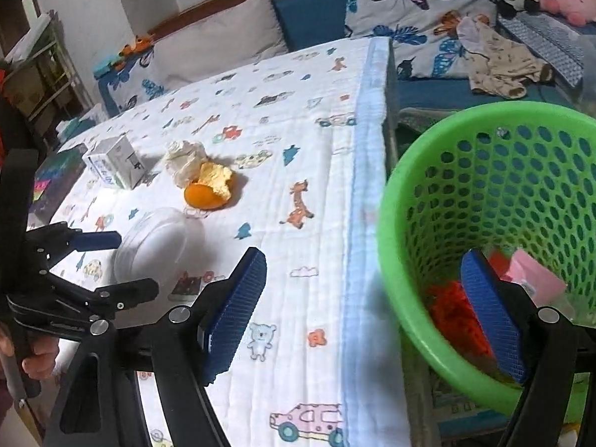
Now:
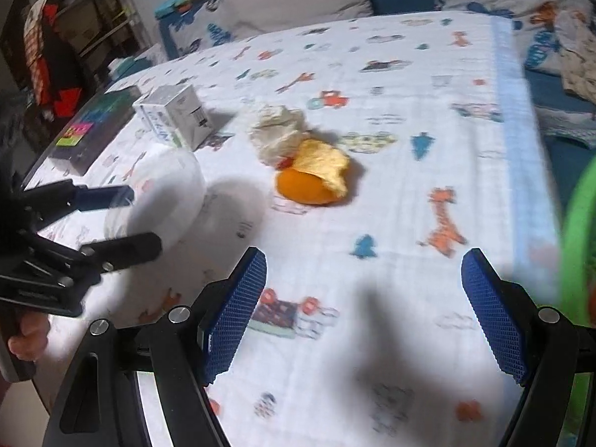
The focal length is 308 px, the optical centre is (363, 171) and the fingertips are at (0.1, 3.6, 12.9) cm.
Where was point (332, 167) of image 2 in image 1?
[223, 180]
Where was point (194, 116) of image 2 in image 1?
[129, 160]
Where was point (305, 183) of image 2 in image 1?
[201, 192]
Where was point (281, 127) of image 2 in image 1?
[185, 157]
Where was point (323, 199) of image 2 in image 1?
[217, 203]
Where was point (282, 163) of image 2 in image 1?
[191, 184]
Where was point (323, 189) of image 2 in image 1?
[214, 195]
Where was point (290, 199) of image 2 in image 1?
[196, 208]
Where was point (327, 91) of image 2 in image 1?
[227, 127]
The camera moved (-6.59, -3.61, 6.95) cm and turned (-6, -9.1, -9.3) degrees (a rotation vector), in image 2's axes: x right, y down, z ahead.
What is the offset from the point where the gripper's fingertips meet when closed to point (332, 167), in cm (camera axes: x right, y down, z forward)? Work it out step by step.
In image 1: (223, 180)
Lens distortion: too large to triangulate
Depth: about 21.6 cm
Right of the camera = (x - centre x) * depth / focal length = (332 - 363) * 21.6 / 308 = -2.2 cm
Down from the camera = (y - centre y) * depth / focal length = (167 - 171) * 21.6 / 308 = -0.3 cm
Offset = (right, down, depth) - fingertips = (-2.2, -0.3, 21.6) - (0.1, 3.6, 12.9) = (-2.3, -3.9, 8.7) cm
Between the fingers? no
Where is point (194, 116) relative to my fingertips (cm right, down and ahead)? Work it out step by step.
In image 1: (129, 160)
Lens distortion: too large to triangulate
Depth: about 29.5 cm
Right of the camera: about -18.4 cm
Down from the camera: about -6.0 cm
Offset = (right, down, depth) - fingertips = (-18.4, -6.0, 29.5) - (0.1, 3.6, 12.9) = (-18.5, -9.6, 16.6) cm
Between the fingers? no
